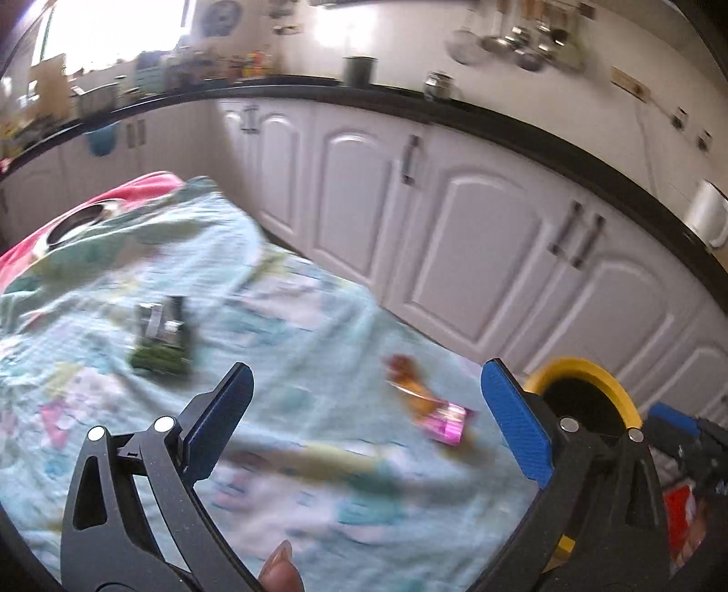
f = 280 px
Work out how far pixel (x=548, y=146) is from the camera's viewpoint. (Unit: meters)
0.395
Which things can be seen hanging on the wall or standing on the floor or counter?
Kitchen utensils, a yellow-rimmed bin, pots and a white jug-like container
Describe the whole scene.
A gripper reaches over a surface covered with a patterned, pale blue-green cloth in a kitchen. Two small, shiny wrapper-like items lie on the cloth, and a yellow-rimmed bin stands to the right. White cupboards with a dark countertop run along the back, with utensils hanging on the wall above.
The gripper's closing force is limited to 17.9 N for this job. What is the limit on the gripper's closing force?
The closing force is limited to 17.9 N.
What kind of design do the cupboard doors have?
Raised panels with arched tops
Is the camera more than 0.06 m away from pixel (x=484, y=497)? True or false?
true
